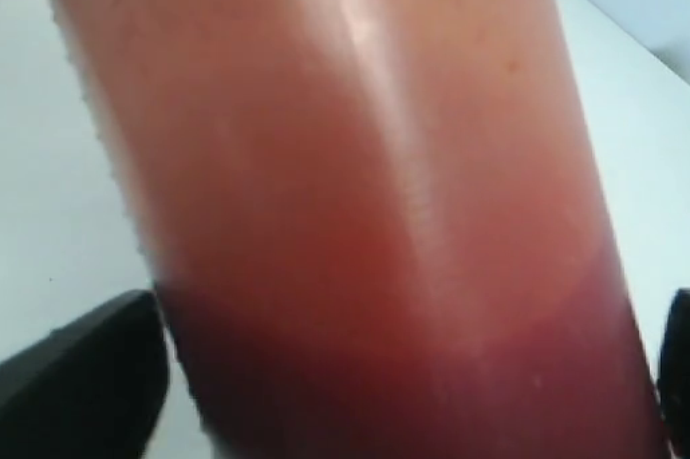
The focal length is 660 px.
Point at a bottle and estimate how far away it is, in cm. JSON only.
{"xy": [339, 118], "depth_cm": 7.2}
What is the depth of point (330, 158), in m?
0.072
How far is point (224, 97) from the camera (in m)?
0.074
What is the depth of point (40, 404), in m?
0.075
